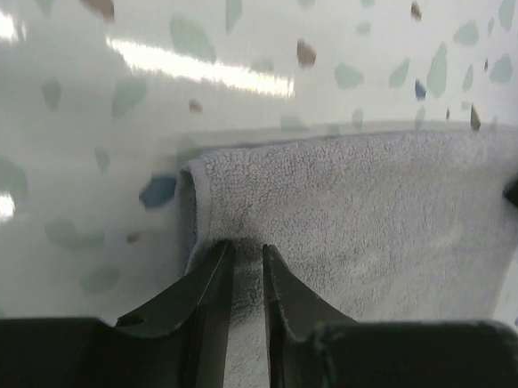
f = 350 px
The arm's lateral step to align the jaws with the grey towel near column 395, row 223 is 8.0 cm to the right.
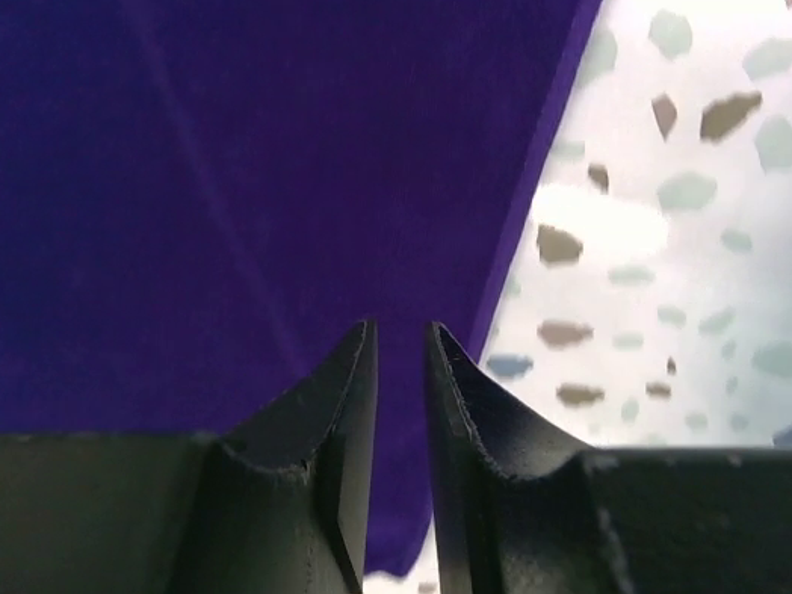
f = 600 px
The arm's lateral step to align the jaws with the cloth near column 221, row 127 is 6.2 cm to the left.
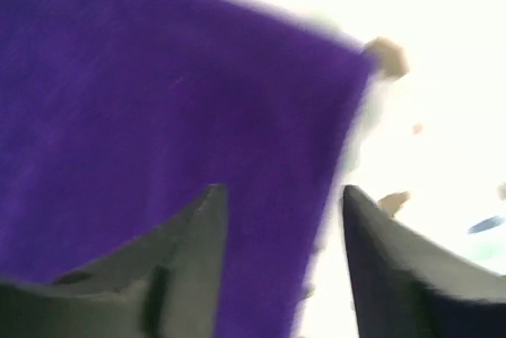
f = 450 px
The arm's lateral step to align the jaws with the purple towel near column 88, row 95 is 9.0 cm to the left.
